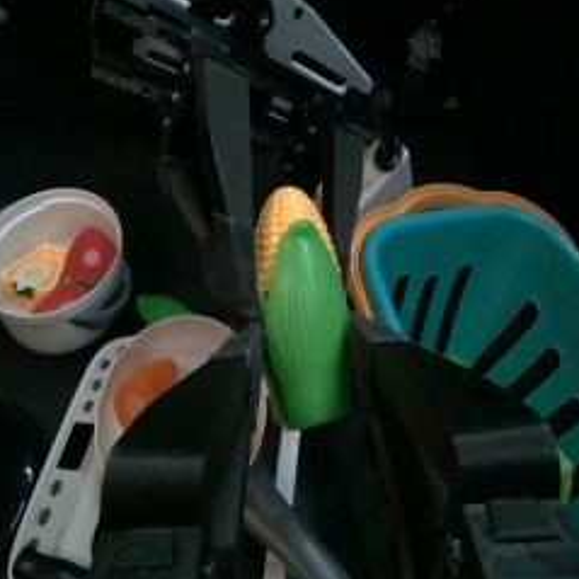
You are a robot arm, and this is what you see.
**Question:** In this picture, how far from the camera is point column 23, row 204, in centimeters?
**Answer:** 33.0

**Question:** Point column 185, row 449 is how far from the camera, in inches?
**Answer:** 2.9

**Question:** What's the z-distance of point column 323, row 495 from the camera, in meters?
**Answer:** 0.280

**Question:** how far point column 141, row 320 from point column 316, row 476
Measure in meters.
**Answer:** 0.182

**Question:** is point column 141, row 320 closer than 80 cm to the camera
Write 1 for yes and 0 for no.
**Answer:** 1

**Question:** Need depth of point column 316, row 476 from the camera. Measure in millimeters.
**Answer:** 287

